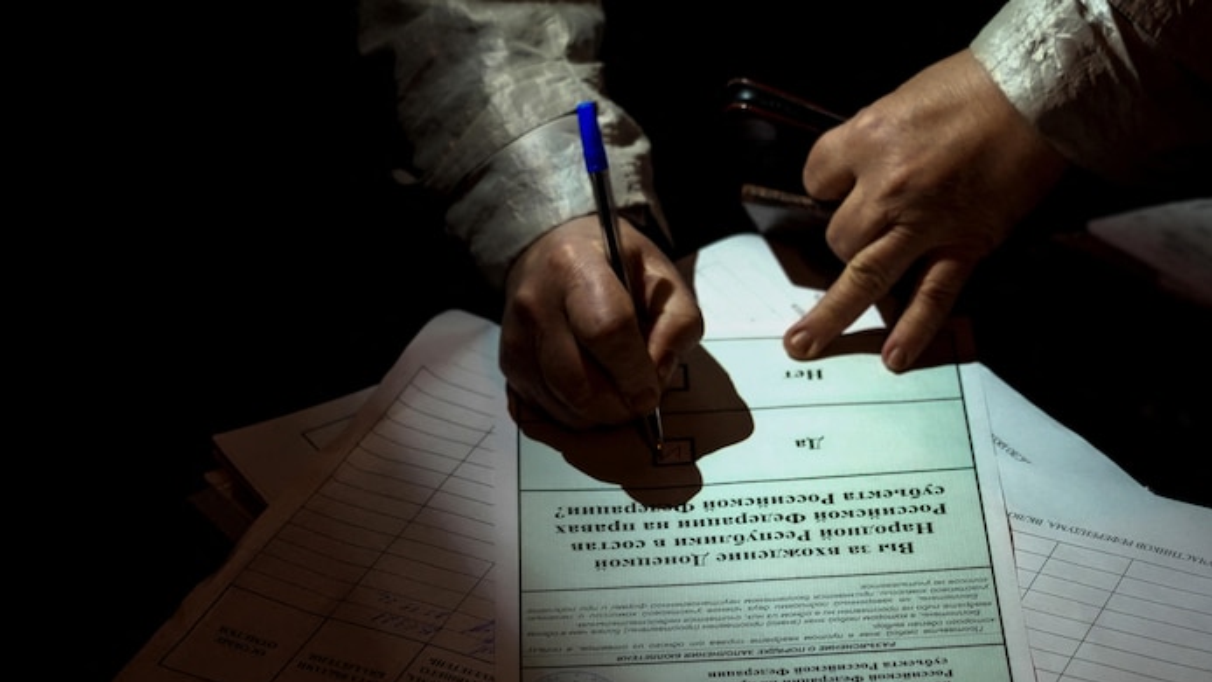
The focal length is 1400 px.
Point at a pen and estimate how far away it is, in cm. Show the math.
Position in the image: (611, 229)
Endpoints: (583, 104), (660, 453)
Size in pixels = sqrt((660 - 583)**2 + (453 - 104)**2) = 357 px
True size ~ 14.0 cm
Distance = focal length * true size / size in pixels = 1400 * 14.0 / 357 = 54.9 cm
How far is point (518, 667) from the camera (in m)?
0.511
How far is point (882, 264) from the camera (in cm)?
62.8
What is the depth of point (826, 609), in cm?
52.8
